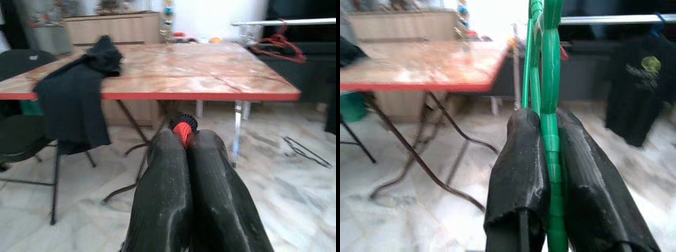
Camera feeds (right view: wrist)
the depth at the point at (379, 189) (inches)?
40.3 in

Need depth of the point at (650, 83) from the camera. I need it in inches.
41.3 in

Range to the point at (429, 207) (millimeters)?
1007 mm

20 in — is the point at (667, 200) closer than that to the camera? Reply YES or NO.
NO

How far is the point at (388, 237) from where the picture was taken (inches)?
34.6 in

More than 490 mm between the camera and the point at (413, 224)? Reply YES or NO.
YES

